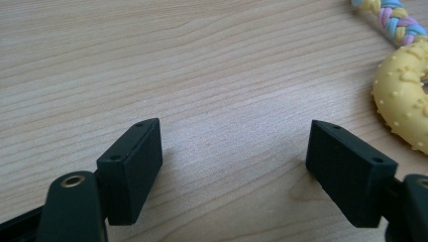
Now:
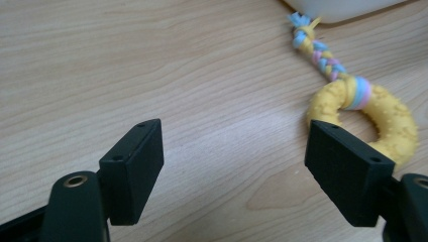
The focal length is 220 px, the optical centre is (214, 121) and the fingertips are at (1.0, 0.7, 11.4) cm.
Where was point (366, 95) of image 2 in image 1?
out of view
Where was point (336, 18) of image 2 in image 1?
out of view
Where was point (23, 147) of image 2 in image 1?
[20, 101]
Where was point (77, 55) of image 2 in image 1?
[91, 6]
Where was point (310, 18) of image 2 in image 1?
out of view
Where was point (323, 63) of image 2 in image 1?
[393, 23]
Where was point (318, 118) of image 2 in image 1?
[392, 88]
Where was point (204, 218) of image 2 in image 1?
[232, 205]
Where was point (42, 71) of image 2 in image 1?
[51, 20]
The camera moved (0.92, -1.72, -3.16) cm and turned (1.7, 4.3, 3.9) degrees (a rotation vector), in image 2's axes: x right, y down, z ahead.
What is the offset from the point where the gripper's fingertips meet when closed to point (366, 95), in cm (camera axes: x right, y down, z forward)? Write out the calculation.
In image 1: out of view, so can't triangulate
Estimated depth: about 15.3 cm
Right of the camera = (x - centre x) * depth / focal length = (366 - 214) * 15.3 / 220 = 10.6 cm
Down from the camera = (y - centre y) * depth / focal length = (95 - 121) * 15.3 / 220 = -1.8 cm
From the fingertips = (right, down, depth) - fingertips = (10.6, -1.8, 15.3) - (1.0, 0.7, 11.4) = (9.6, -2.5, 3.9) cm
Between the fingers? no
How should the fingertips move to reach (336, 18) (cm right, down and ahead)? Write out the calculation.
In image 1: out of view, so can't triangulate
Estimated depth: about 21.4 cm
Right of the camera: about 12.1 cm
Down from the camera: about -10.1 cm
From the fingertips = (right, down, depth) - fingertips = (12.1, -10.1, 21.4) - (1.0, 0.7, 11.4) = (11.1, -10.8, 10.0) cm
Between the fingers? no
